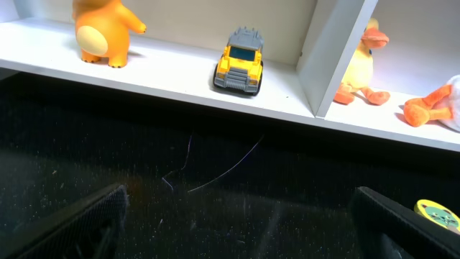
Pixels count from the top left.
(1) With the camera at the origin and axes x right, y down, z forward, what are the coordinates of the truck in cm?
Solution: [1.7, -7.2, 28.2]
(2) Suppose the camera sits at the origin with axes x right, y down, z forward. Where, in cm, is the orange toy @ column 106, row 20?
Solution: [-14.9, -13.8, 29.1]
